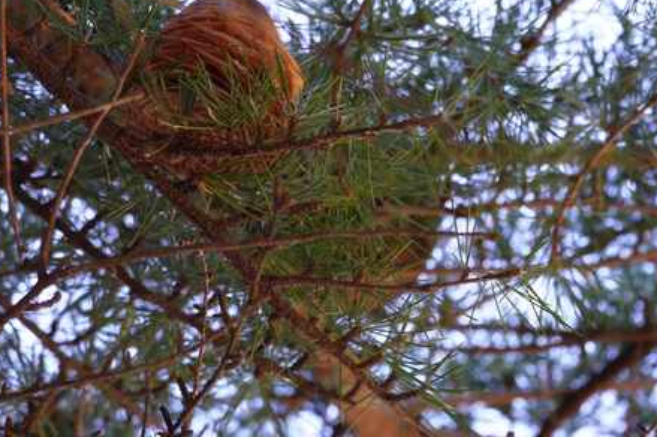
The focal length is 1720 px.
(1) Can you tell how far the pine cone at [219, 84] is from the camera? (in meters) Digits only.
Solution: 0.871
